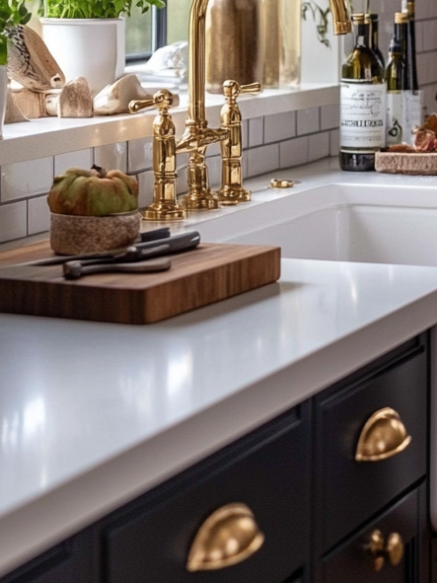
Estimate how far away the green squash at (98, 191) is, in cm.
192.0
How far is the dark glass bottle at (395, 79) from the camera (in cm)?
317.0
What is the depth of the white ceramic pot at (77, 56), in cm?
257.0
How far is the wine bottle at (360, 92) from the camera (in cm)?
305.7
